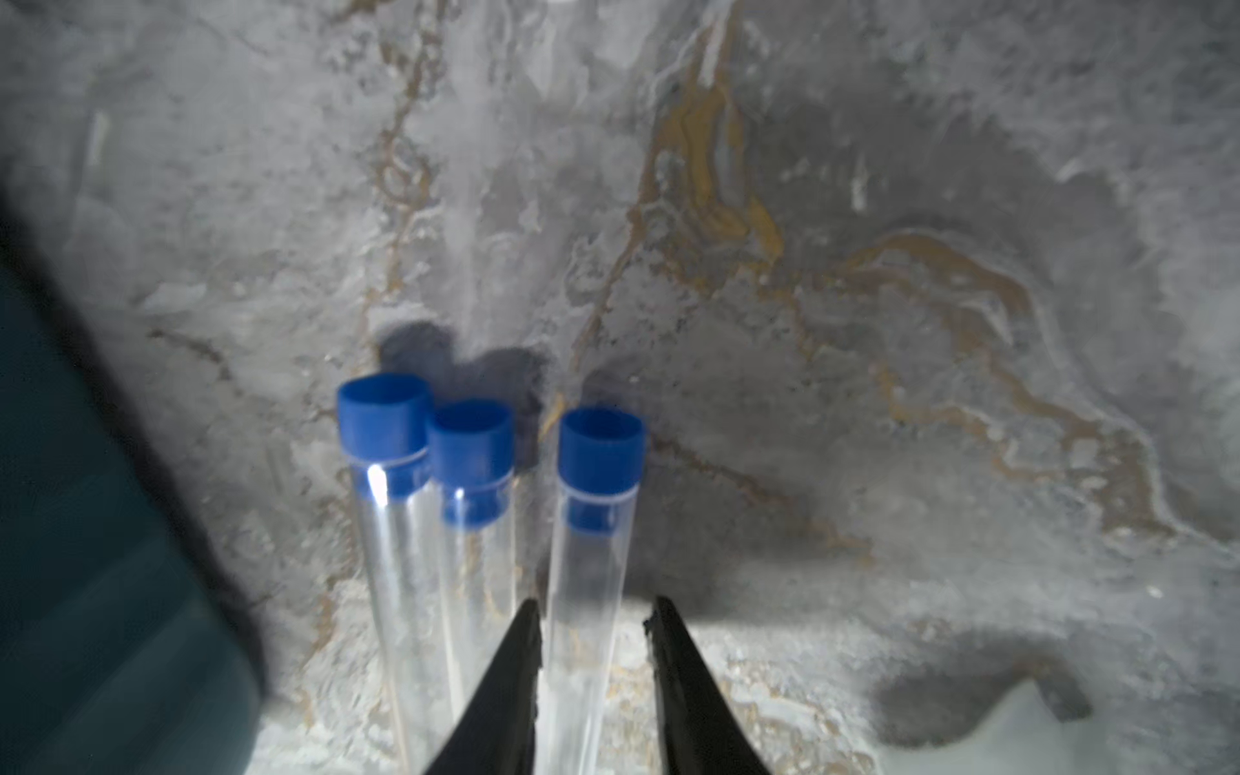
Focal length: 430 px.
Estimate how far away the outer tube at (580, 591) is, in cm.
9.4
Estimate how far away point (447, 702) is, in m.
0.112
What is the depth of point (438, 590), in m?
0.098
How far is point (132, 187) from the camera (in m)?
0.077
